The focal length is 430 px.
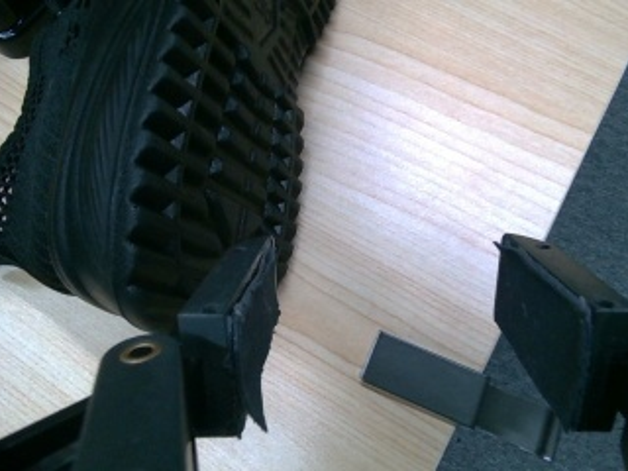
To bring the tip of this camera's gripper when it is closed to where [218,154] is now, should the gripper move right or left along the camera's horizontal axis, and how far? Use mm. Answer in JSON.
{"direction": "left", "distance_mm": 48}

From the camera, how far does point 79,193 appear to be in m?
0.115

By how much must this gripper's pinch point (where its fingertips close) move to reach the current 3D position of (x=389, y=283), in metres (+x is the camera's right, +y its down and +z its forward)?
(0.012, 0.013, 0.063)

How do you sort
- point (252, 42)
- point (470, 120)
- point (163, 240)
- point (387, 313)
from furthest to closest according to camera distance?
point (470, 120), point (387, 313), point (252, 42), point (163, 240)

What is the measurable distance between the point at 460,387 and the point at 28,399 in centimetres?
16.9

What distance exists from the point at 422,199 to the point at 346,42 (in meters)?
0.093

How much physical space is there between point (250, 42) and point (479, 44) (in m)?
0.123

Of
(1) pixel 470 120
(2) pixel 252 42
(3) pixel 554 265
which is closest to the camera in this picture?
(3) pixel 554 265

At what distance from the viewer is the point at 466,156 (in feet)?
0.615

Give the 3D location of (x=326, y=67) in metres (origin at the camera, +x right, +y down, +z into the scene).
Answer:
(0.007, -0.083, 0.211)

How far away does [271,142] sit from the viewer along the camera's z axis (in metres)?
0.157

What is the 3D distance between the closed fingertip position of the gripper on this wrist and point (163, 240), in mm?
57

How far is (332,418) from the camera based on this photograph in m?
0.161

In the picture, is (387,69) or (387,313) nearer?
(387,313)

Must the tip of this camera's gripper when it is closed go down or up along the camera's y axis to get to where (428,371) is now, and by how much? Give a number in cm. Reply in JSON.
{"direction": "down", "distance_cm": 4.6}

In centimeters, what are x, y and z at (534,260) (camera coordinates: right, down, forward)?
(4.4, 0.5, 8.2)

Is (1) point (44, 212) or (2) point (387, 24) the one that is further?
(2) point (387, 24)

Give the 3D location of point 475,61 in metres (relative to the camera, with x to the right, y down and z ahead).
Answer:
(0.080, -0.085, 0.202)

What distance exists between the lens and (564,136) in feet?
0.607

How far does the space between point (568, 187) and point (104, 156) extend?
6.97 inches

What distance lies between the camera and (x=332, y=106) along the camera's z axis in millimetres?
204

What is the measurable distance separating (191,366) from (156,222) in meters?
0.049

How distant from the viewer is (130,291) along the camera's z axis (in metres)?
0.110

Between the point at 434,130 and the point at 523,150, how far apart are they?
41mm

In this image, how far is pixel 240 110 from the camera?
0.452ft

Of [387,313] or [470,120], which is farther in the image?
[470,120]

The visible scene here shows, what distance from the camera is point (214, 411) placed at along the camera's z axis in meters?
0.071
